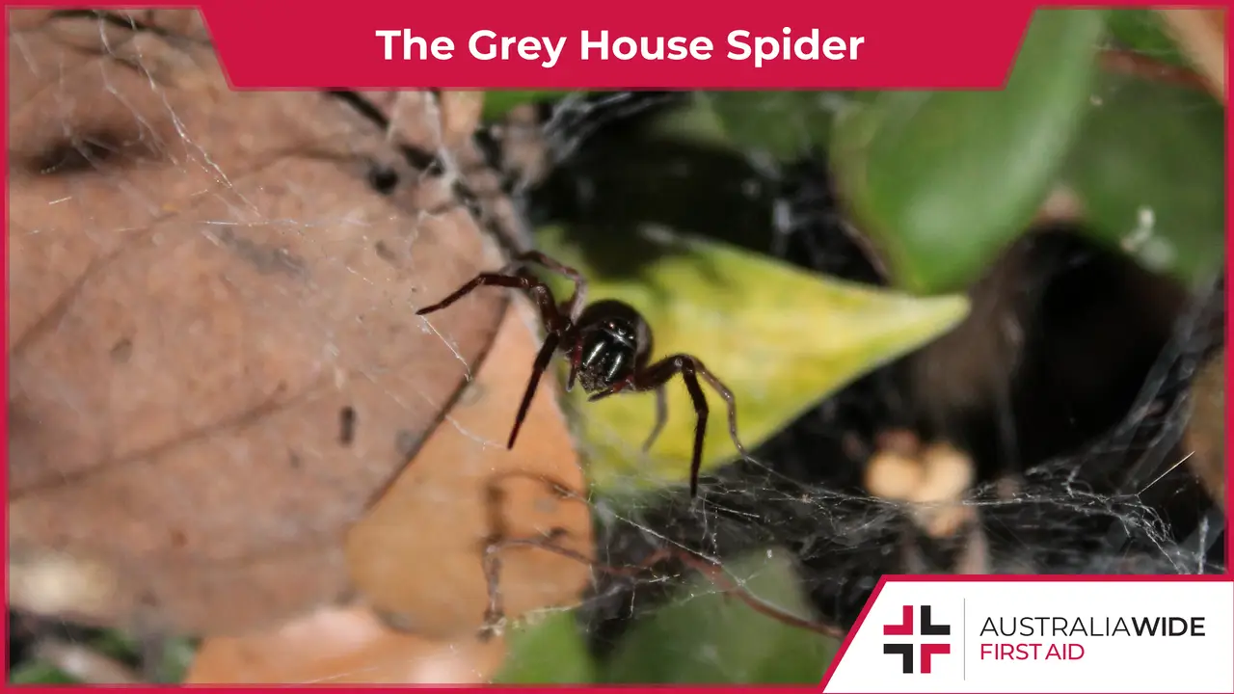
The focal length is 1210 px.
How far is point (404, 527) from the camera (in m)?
0.072
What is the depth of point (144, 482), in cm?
7.1
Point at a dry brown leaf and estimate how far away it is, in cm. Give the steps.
Pixel: (211, 333)
Endpoints: (192, 46), (231, 628)
Apparent span = √((231 − 192)² + (628 − 46)²) = 583 px
Physical span ≈ 3.3 cm
Distance = focal length × physical span / apparent span = 1210 × 3.3 / 583 = 6.8 cm
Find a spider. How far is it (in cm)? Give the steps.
Pixel: (602, 350)
Endpoints: (480, 273), (747, 456)
Apparent span = √((747 − 480)² + (456 − 273)²) = 324 px
Physical span ≈ 1.9 cm
Distance = focal length × physical span / apparent span = 1210 × 1.9 / 324 = 7.1 cm
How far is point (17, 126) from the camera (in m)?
0.069
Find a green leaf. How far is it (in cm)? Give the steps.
Pixel: (733, 342)
Endpoints: (571, 394), (963, 298)
Apparent span = √((963 − 571)² + (394 − 298)²) = 404 px
Physical span ≈ 2.4 cm
Distance = focal length × physical span / apparent span = 1210 × 2.4 / 404 = 7.2 cm
